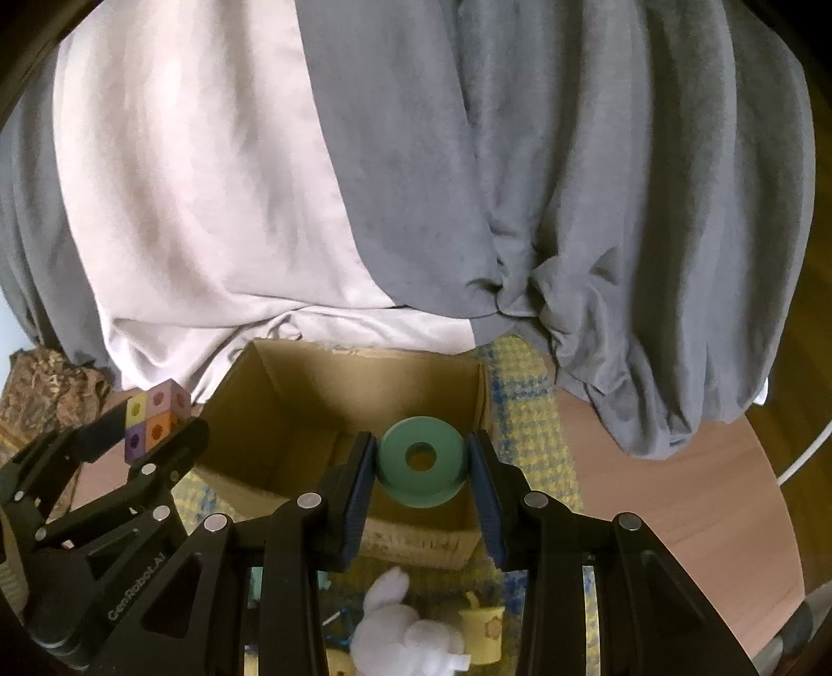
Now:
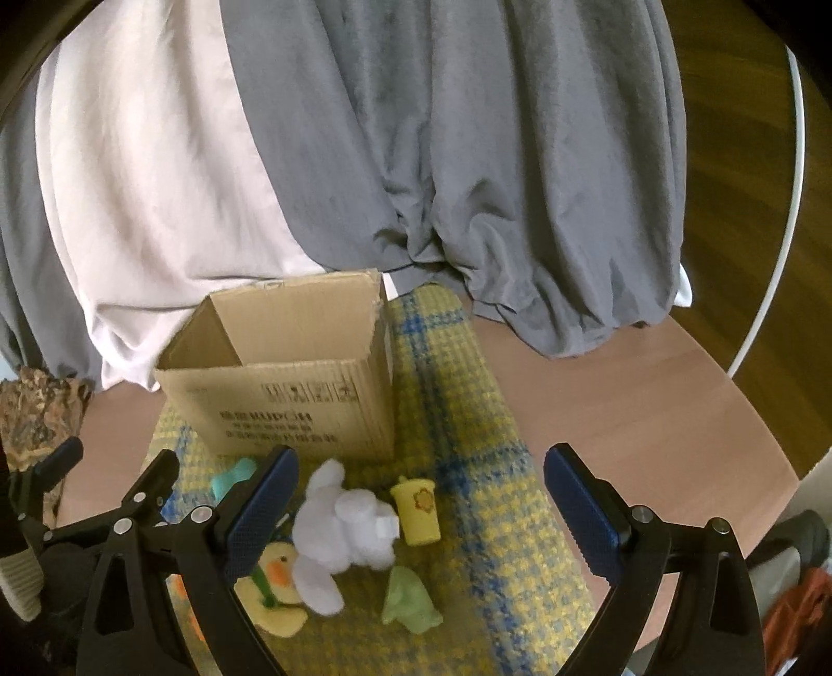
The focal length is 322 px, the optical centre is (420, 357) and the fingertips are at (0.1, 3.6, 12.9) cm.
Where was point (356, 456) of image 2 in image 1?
[424, 565]
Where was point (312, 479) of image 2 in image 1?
[373, 588]
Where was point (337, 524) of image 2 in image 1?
[405, 654]
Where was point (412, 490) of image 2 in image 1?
[484, 619]
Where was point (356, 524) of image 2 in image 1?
[426, 657]
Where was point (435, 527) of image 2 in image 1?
[498, 650]
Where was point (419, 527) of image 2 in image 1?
[485, 653]
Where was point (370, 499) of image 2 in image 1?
[443, 636]
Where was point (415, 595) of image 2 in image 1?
out of view
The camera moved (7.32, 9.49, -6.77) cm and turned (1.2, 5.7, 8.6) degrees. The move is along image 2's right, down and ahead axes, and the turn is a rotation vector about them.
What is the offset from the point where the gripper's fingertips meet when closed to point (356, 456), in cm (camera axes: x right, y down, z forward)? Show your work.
Same point in image 1: (424, 565)
Lens distortion: too large to triangulate
Estimated depth: about 31.9 cm
Right of the camera: about -6.6 cm
Down from the camera: about 10.4 cm
Offset = (right, down, depth) - fingertips = (-6.6, 10.4, 31.9) - (0.1, 3.6, 12.9) = (-6.7, 6.8, 19.0) cm
Is that point where the fingertips would close? no
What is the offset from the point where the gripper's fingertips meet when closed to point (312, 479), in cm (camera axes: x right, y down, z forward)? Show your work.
Same point in image 1: (373, 588)
Lens distortion: too large to triangulate
Estimated depth: about 28.3 cm
Right of the camera: about -10.4 cm
Down from the camera: about 11.8 cm
Offset = (right, down, depth) - fingertips = (-10.4, 11.8, 28.3) - (0.1, 3.6, 12.9) = (-10.5, 8.2, 15.4) cm
Is that point where the fingertips would close? no
